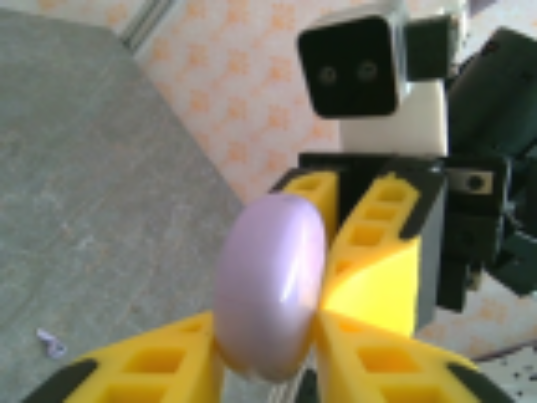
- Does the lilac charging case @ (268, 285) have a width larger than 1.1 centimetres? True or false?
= True
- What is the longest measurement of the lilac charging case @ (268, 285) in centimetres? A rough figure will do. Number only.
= 5
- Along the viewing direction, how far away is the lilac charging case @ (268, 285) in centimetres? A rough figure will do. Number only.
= 7
